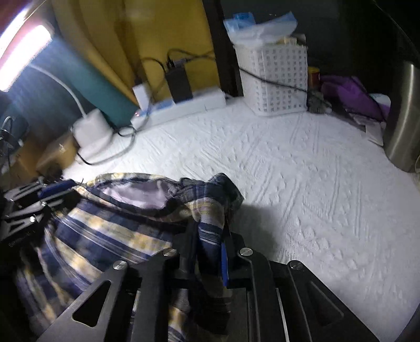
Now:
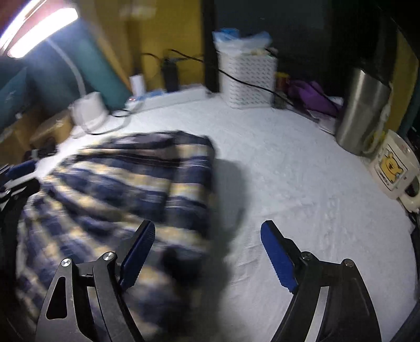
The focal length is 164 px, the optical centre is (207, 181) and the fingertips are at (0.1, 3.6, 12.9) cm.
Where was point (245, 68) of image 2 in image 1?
[273, 63]
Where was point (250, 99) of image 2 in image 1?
[281, 103]
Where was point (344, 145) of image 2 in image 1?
[394, 160]
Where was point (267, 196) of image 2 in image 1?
[316, 261]
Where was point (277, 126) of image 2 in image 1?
[318, 141]
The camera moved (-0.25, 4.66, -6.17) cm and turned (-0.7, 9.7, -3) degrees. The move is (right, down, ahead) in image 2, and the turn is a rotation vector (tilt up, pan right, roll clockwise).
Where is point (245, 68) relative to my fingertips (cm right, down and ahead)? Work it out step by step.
Same point in image 1: (273, 63)
Lens distortion: too large to triangulate
Estimated depth ≈ 23.3 cm
Right of the camera ≈ 6.8 cm
Down from the camera ≈ -19.9 cm
From the fingertips = (right, down, depth) − fingertips = (6.8, -19.9, 23.3) − (0.1, 3.6, 12.9) = (6.7, -23.5, 10.4) cm
Is that point where the fingertips would close? no
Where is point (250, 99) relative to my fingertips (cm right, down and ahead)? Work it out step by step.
Same point in image 1: (281, 103)
Lens distortion: too large to triangulate
Estimated depth ≈ 28.2 cm
Right of the camera ≈ 8.4 cm
Down from the camera ≈ -16.0 cm
From the fingertips = (right, down, depth) − fingertips = (8.4, -16.0, 28.2) − (0.1, 3.6, 12.9) = (8.3, -19.6, 15.3) cm
Is that point where the fingertips would close? no
